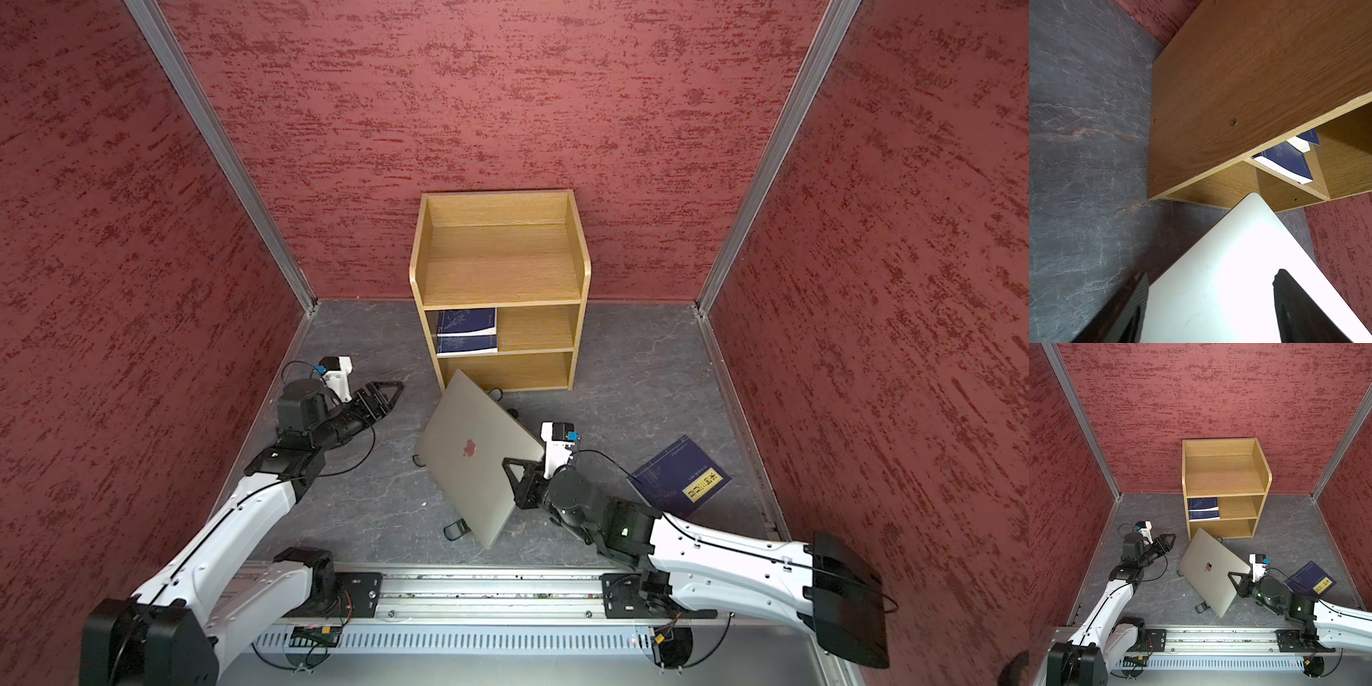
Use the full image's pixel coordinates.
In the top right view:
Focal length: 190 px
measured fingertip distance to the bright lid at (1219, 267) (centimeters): 10.0
